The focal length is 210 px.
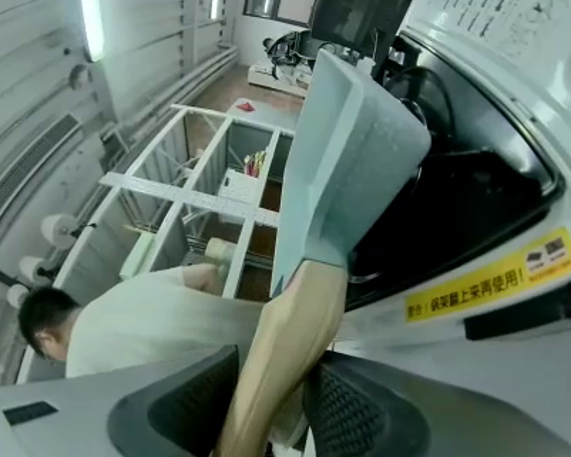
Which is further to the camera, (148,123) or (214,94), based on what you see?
(214,94)

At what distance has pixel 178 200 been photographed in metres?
1.111

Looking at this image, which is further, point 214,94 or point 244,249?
point 214,94

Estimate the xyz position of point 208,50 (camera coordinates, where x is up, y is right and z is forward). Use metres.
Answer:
(3.297, -1.359, 3.199)

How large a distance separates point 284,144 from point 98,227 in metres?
1.557

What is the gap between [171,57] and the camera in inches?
94.16

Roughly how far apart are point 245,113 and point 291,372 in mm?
2070

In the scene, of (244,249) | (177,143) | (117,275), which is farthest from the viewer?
(177,143)

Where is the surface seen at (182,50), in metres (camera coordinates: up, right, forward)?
(2.759, -1.521, 2.577)

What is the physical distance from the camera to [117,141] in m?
1.679

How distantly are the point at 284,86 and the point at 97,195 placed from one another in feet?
10.936

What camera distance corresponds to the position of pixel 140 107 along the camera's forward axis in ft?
7.154

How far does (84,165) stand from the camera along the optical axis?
1339 millimetres

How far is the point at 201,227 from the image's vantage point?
5.375 ft

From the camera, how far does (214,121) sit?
5.603 feet

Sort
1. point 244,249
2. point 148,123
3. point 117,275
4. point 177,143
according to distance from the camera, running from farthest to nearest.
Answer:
1. point 148,123
2. point 177,143
3. point 117,275
4. point 244,249

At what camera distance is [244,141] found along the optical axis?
1888 millimetres

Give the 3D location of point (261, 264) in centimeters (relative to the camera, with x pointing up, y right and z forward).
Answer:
(-27.7, -18.7, 164.3)

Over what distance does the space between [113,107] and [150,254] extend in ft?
5.754

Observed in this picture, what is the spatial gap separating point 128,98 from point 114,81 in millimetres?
313

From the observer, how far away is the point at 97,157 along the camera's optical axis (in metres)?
1.462

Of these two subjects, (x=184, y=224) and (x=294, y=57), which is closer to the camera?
(x=184, y=224)

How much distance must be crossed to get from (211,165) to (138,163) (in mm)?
512
